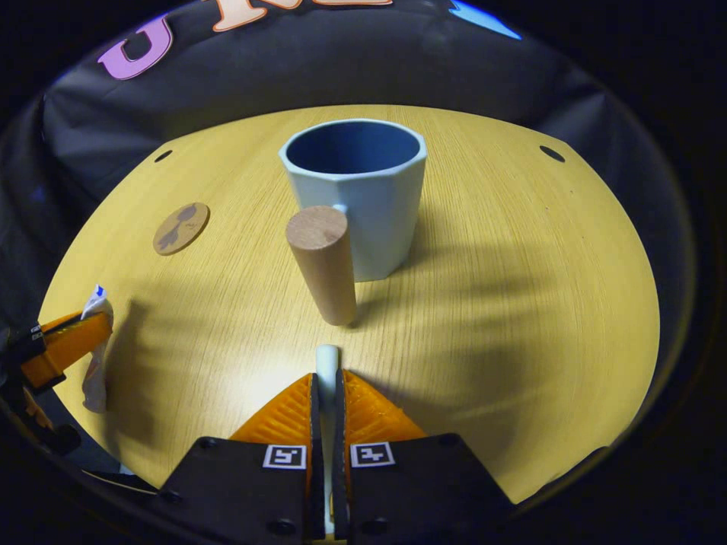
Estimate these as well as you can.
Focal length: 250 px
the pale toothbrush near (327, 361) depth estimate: 14.0 cm
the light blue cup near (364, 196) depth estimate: 10.3 cm
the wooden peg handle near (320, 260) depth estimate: 8.1 cm
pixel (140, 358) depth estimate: 14.0 cm
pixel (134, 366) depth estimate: 13.5 cm
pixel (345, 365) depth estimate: 14.7 cm
